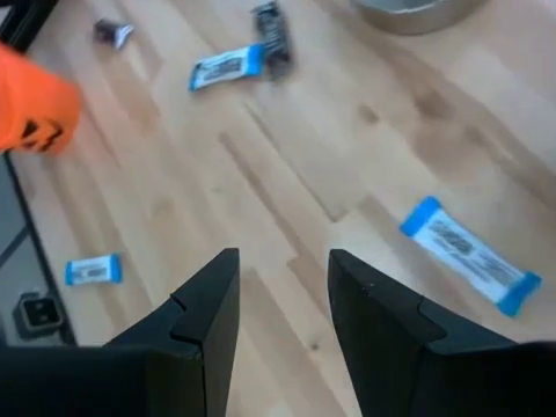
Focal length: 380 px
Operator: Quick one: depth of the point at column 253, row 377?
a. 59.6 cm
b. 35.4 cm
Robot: b
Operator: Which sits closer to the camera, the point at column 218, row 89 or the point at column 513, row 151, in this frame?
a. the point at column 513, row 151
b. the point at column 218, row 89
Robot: a
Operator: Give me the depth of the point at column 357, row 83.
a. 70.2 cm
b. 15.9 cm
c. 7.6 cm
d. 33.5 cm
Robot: d
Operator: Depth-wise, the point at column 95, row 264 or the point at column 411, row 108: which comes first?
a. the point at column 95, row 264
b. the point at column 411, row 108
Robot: b
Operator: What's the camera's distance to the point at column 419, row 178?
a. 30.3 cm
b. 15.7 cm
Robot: a
